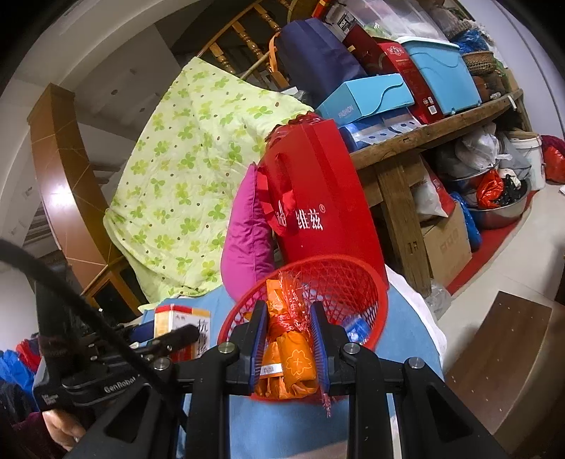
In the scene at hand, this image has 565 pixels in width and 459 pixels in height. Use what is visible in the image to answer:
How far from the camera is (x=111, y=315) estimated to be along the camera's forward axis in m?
1.01

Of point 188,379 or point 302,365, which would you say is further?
point 302,365

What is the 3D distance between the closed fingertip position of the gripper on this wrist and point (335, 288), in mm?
245

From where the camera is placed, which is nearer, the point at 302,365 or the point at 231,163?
the point at 302,365

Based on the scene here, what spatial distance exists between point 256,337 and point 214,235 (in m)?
1.16

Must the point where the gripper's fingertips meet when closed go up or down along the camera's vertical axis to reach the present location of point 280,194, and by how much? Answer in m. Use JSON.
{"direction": "up", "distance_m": 0.153}

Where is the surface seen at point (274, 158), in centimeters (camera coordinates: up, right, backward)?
(17.5, -2.3, -39.3)

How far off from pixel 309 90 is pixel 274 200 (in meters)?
0.46

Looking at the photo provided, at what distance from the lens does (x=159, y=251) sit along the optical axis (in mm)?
1155

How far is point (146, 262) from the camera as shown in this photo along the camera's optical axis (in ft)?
3.60

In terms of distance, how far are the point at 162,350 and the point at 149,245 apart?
1268 millimetres

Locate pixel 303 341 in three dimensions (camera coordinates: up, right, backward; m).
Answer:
(-0.050, 0.009, -0.109)

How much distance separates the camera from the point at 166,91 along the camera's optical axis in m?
2.38

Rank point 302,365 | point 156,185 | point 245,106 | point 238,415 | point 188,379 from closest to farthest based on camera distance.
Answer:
1. point 188,379
2. point 302,365
3. point 238,415
4. point 245,106
5. point 156,185

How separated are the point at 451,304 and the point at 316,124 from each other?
32.20 inches

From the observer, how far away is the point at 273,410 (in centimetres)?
27.6

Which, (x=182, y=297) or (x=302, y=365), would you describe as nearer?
(x=302, y=365)

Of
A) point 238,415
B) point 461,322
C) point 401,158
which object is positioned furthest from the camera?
point 461,322

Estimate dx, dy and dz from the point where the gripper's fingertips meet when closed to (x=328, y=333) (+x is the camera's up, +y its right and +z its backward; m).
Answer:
(-0.002, 0.019, 0.036)

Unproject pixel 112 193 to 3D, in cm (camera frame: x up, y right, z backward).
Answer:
(111.8, -349.3, -320.9)

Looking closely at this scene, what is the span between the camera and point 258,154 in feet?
2.50

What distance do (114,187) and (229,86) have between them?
391.6 centimetres

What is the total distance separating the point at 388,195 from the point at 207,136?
866 millimetres

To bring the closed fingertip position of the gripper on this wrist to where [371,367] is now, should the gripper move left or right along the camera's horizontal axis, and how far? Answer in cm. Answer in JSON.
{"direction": "right", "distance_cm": 3.0}

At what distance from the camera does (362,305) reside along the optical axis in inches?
12.67

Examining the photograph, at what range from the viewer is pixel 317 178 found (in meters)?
0.31

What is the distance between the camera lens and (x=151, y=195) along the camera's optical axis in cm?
114.3
